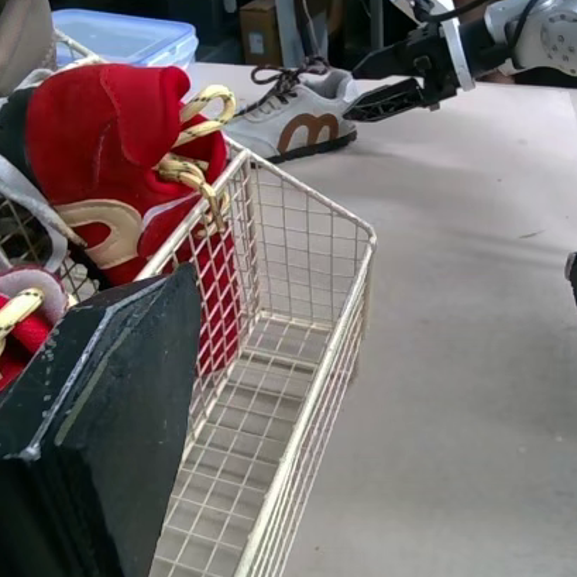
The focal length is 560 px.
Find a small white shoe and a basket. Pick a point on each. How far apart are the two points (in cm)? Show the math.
Small white shoe: pixel (298, 122), depth ≈ 49.9 cm
Basket: pixel (263, 412), depth ≈ 30.2 cm
Offset in the image plane ≈ 20.2 cm
Depth offset = 49.9 − 30.2 = 19.7 cm
Distance = √(offset in the image plane² + depth offset²) = √(20.2² + 19.7²) = 28.2 cm
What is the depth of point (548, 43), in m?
0.401
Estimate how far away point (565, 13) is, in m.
0.385
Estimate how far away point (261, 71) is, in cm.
65.0
